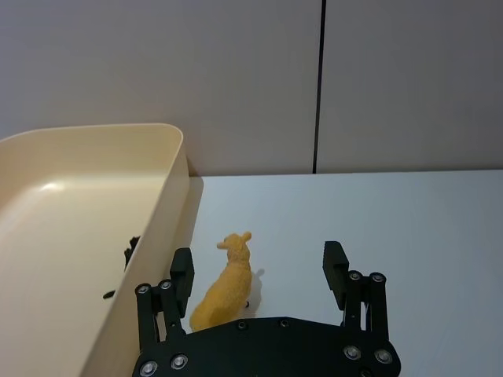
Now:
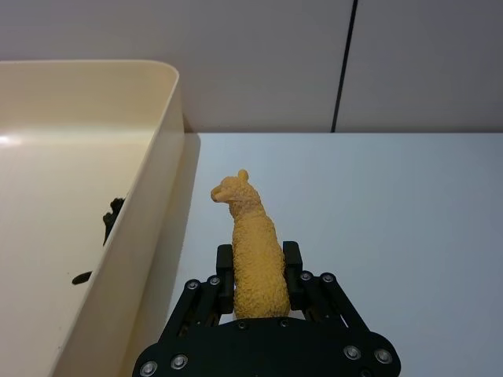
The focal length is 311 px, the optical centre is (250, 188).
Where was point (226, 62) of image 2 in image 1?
[222, 122]
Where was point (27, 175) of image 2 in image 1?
[68, 214]
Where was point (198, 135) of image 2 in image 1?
[202, 178]
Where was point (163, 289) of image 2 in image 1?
hidden
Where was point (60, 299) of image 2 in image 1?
[93, 310]
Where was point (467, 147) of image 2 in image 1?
[426, 184]
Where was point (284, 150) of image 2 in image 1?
[271, 189]
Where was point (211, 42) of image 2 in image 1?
[209, 107]
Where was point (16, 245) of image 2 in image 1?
[61, 269]
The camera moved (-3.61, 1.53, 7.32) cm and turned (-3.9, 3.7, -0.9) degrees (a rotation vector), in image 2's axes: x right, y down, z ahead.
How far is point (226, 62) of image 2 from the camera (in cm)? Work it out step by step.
Same point in image 1: (222, 122)
Lens distortion: small
With the camera's turn undone = (222, 122) rotated by (3.9, -3.7, 0.9) degrees = (202, 98)
Disparity in y = 98 − 62 = 36 px
Pixels from centre = 98 − 188 = -90 px
Depth = (focal length × move down − pixels from centre × move ahead) ÷ disparity = (311 × 1.53 − (-90) × 7.32) ÷ 36 = (475.83 − (-658.8)) ÷ 36 = 1134.63 ÷ 36 = 31.5 cm
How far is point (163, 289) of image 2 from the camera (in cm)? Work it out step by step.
Same point in image 1: hidden, so can't triangulate
Estimated depth ≈ 21.4 cm
